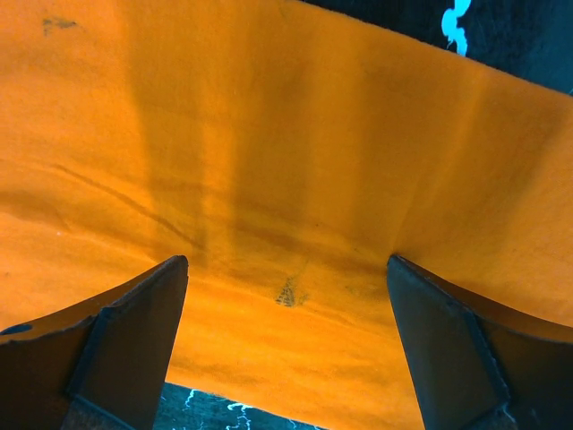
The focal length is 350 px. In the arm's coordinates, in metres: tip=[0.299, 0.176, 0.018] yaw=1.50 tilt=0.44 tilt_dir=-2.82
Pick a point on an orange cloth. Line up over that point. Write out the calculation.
Orange cloth: pixel (285, 143)
Where the gripper would land: (288, 258)
Offset right in the image ~ -0.001 m
Offset up in the image ~ 0.051 m
Image right, in the arm's axes = (cos(yaw), sin(yaw)) = (cos(1.50), sin(1.50)) = (0.071, 0.997)
Image up, in the arm's axes = (-sin(yaw), cos(yaw)) = (-0.997, 0.071)
Move = offset right * image right + offset up * image up = -0.001 * (0.071, 0.997) + 0.051 * (-0.997, 0.071) = (-0.051, 0.003) m
Target = tip + move = (0.299, 0.176) + (-0.051, 0.003) = (0.248, 0.179) m
Length of the move = sqrt((-0.051)**2 + 0.003**2) = 0.051 m
Lined up already (within 0.02 m)? 0.051 >= 0.02, so no
